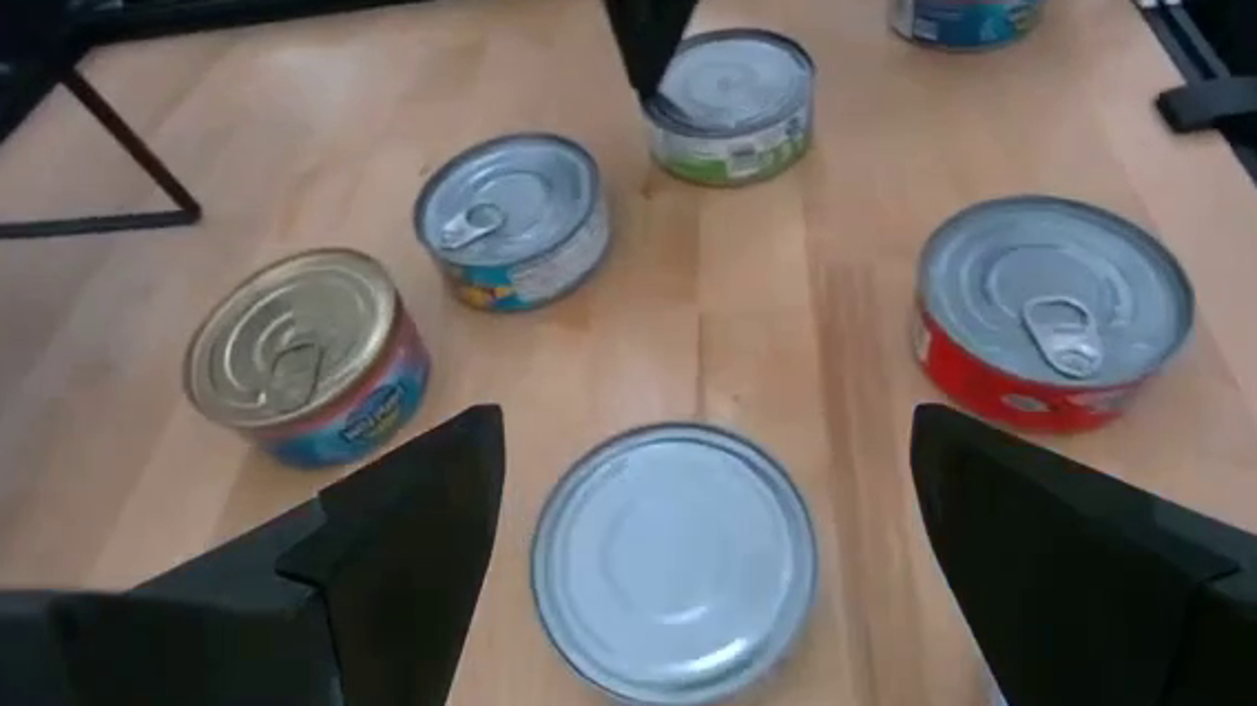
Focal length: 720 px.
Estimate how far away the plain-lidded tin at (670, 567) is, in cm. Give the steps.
True size ≈ 8.4 cm
Opposite edges: (557, 647), (792, 482)
Apparent size = sqrt((792 - 557)^2 + (647 - 482)^2) = 287 px
Depth = focal length * true size / apparent size = 720 * 8.4 / 287 = 21.1 cm
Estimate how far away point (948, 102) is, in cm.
36.2
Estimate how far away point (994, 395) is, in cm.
24.1
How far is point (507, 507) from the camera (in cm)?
26.4
